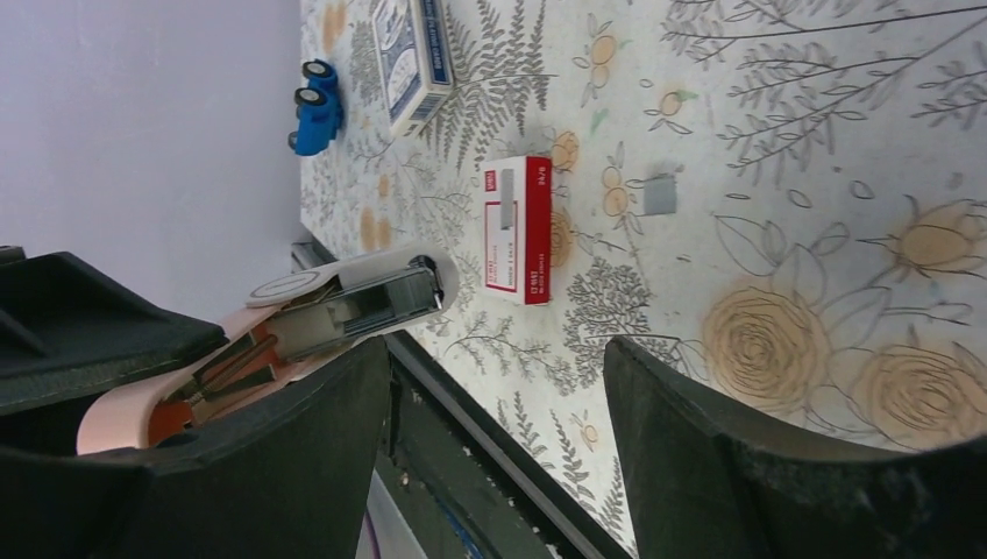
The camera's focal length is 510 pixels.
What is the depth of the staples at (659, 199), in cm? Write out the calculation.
Actual size ~ 1.4 cm
Edge pixels: (659, 176), (659, 214)
Size in pixels = 214 - 176 = 38 px
Distance = focal length * actual size / size in pixels = 510 * 1.4 / 38 = 18.8 cm
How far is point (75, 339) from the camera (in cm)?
12.0
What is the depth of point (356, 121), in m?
0.452
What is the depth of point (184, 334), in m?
0.116
